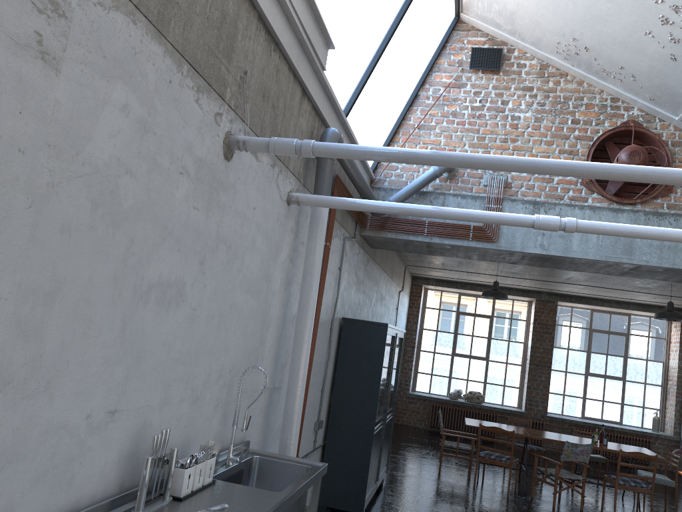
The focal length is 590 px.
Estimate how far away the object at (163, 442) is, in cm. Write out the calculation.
Endpoints: (165, 428), (159, 457)
Real span ≈ 14.2 cm
Span in pixels = sqrt((165 - 159)^2 + (457 - 428)^2) = 30 px
Distance = focal length * real span / span in pixels = 590 * 14.2 / 30 = 279.3 cm
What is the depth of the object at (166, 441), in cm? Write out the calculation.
Endpoints: (168, 427), (162, 455)
Real span ≈ 13.6 cm
Span in pixels = sqrt((168 - 162)^2 + (455 - 427)^2) = 29 px
Distance = focal length * real span / span in pixels = 590 * 13.6 / 29 = 276.7 cm
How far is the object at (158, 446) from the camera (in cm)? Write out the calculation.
Endpoints: (161, 430), (156, 458)
Real span ≈ 13.1 cm
Span in pixels = sqrt((161 - 156)^2 + (458 - 430)^2) = 28 px
Distance = focal length * real span / span in pixels = 590 * 13.1 / 28 = 276.0 cm
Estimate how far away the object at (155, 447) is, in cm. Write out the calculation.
Endpoints: (157, 434), (153, 457)
Real span ≈ 11.0 cm
Span in pixels = sqrt((157 - 153)^2 + (457 - 434)^2) = 23 px
Distance = focal length * real span / span in pixels = 590 * 11.0 / 23 = 282.2 cm
